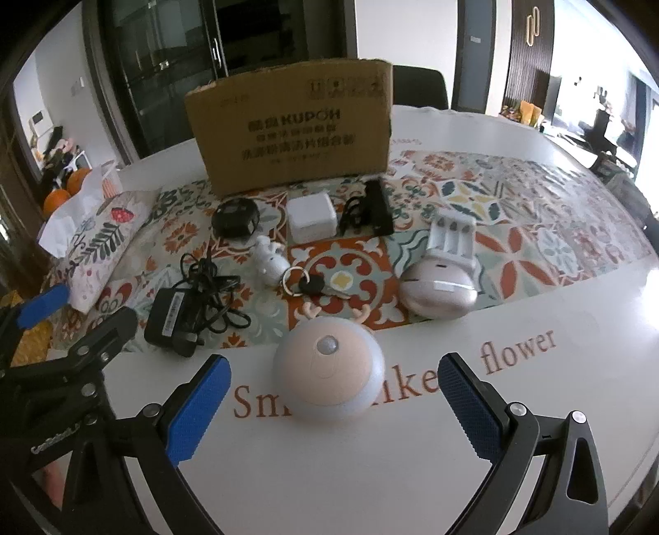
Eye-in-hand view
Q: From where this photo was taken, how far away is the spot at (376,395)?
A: 0.14 m
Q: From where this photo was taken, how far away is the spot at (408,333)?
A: 0.18 m
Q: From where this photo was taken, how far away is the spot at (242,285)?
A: 0.22 m
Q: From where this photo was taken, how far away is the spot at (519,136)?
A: 0.46 m
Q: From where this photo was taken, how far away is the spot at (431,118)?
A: 0.48 m
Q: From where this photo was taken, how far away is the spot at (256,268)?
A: 0.23 m
